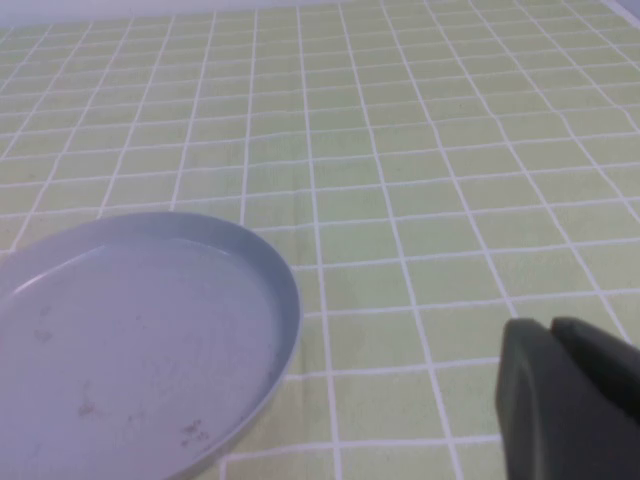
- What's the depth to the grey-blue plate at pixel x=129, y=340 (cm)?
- 32.8 cm
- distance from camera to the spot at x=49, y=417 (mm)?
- 293 mm
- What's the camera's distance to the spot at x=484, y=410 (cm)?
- 29.1 cm
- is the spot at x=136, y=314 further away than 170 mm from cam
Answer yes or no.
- Yes
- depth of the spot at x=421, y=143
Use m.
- 0.477 m
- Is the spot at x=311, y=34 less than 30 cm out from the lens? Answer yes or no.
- No
